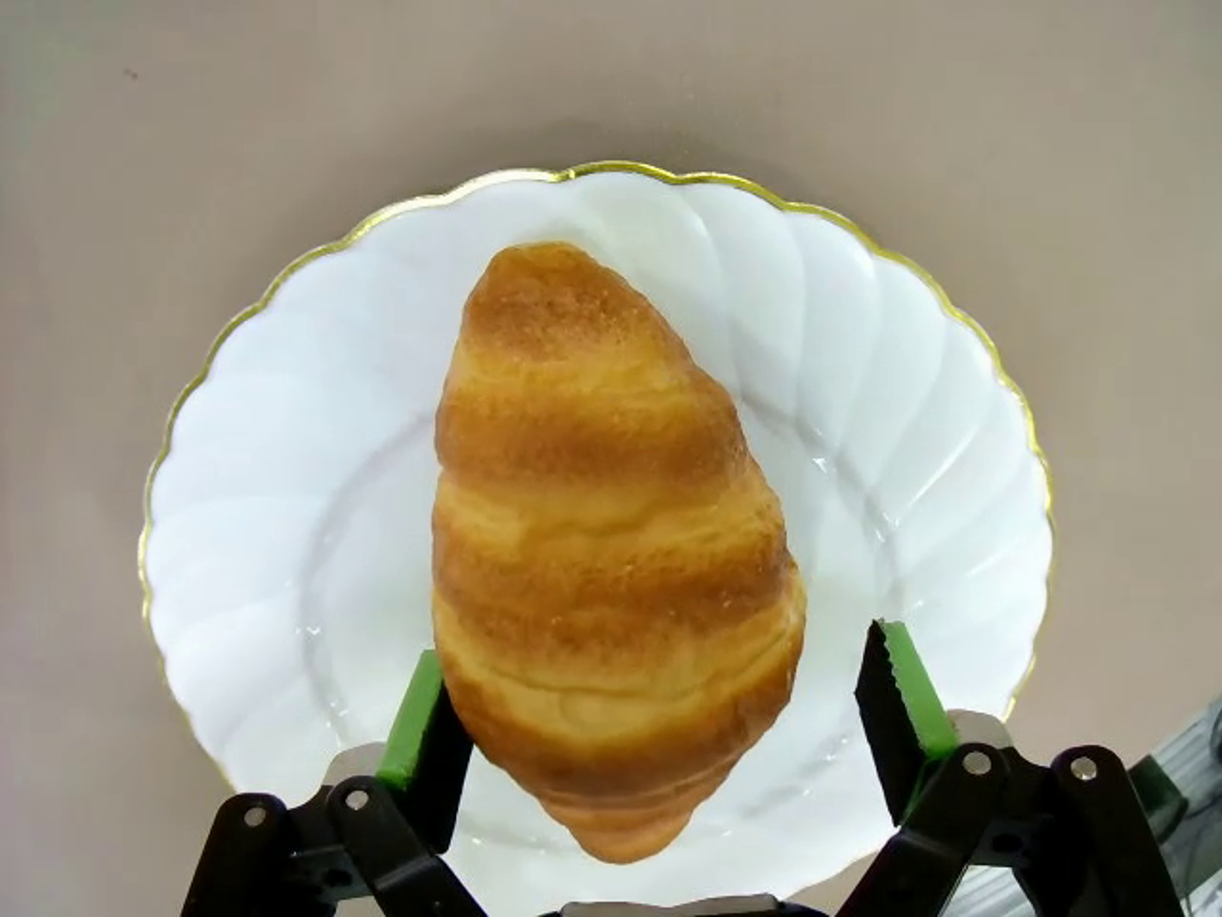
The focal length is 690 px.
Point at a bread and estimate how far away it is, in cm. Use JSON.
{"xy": [621, 600], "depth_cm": 10.3}
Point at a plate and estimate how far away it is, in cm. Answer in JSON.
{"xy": [888, 428], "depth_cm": 13.3}
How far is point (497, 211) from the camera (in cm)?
11.0
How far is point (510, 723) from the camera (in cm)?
11.0
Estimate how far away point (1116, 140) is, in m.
0.121
